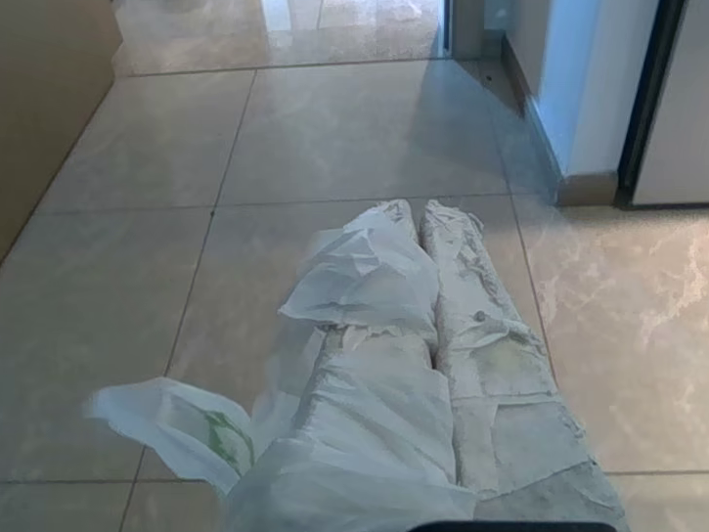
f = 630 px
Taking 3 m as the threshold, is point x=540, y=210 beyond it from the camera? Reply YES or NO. NO
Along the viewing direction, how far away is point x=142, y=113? Depth: 1.62 m.
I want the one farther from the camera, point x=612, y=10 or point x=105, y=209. That's point x=105, y=209.
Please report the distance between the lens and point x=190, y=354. Around 1.04 m.
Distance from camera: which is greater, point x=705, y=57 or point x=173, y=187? Point x=173, y=187, by depth.
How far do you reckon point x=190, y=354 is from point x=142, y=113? That's roughly 0.84 m.
